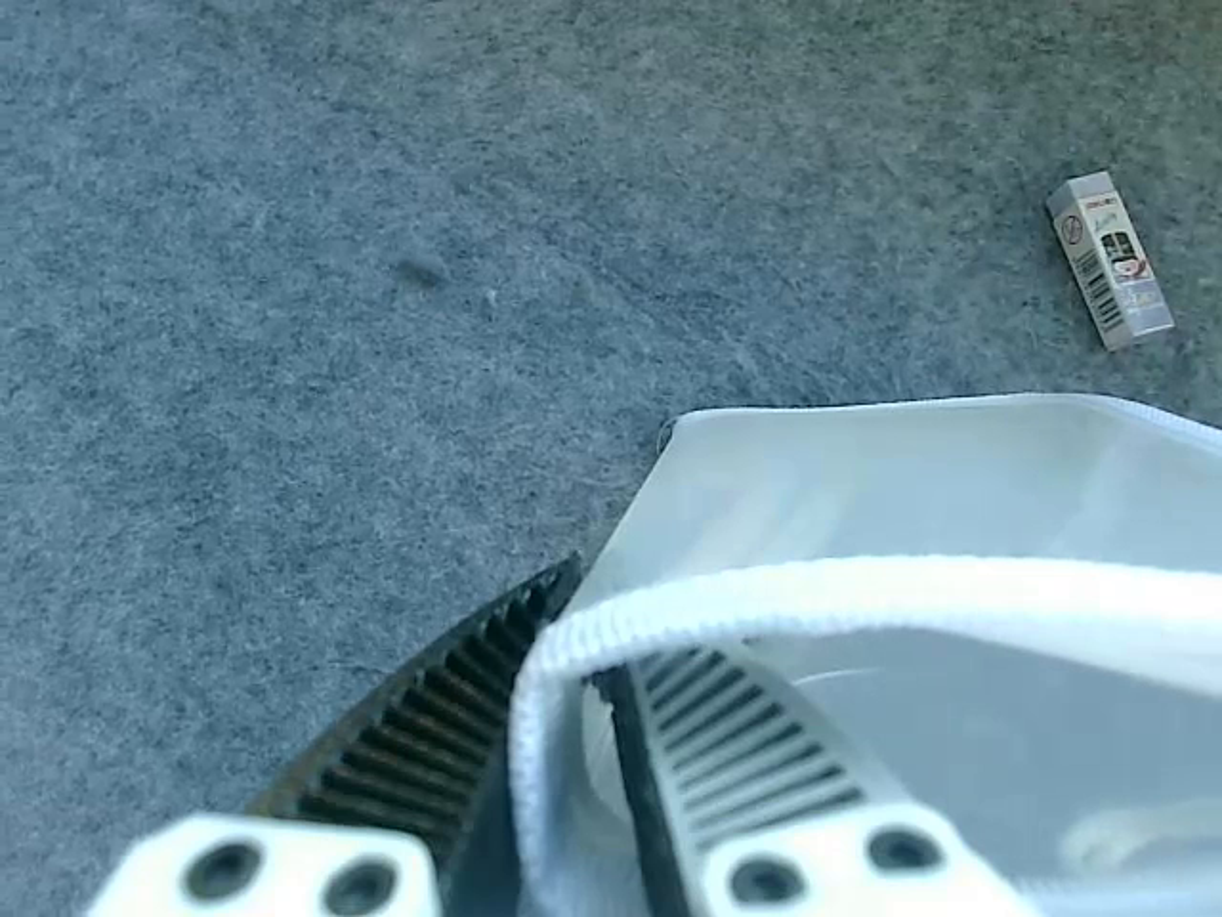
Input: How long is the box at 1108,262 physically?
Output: Best guess, 5.8 cm.
